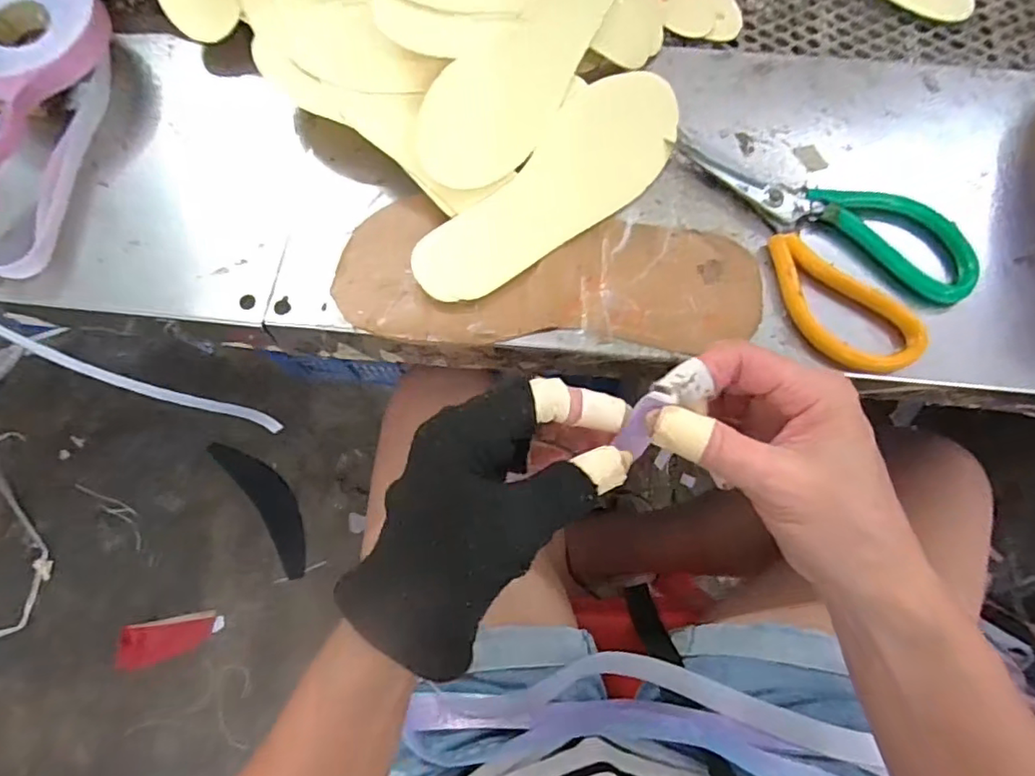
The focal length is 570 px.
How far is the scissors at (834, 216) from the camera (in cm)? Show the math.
Edge pixels: (675, 151), (963, 234)
Actual size parallel to the image plane ≈ 17.8 cm
Apparent size = √((963 − 675)² + (234 − 151)²) = 300 px
Distance = focal length × actual size ÷ apparent size = 570 × 17.8 ÷ 300 = 33.8 cm
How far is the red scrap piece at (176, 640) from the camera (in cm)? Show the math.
Edge pixels: (117, 646), (224, 626)
Actual size parallel to the image plane ≈ 18.8 cm
Apparent size = √((224 − 117)² + (646 − 626)²) = 109 px
Distance = focal length × actual size ÷ apparent size = 570 × 18.8 ÷ 109 = 98.3 cm
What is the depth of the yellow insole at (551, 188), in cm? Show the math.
Edge pixels: (441, 302), (669, 83)
Actual size parallel to the image plane ≈ 19.6 cm
Apparent size = √((669 − 441)² + (302 − 83)²) = 316 px
Distance = focal length × actual size ÷ apparent size = 570 × 19.6 ÷ 316 = 35.4 cm
